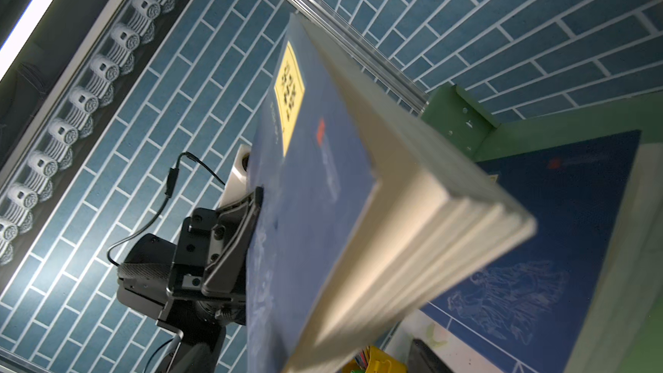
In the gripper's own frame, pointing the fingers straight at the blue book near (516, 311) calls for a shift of 127 millimeters right and 33 millimeters down.
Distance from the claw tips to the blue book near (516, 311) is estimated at 139 millimeters.
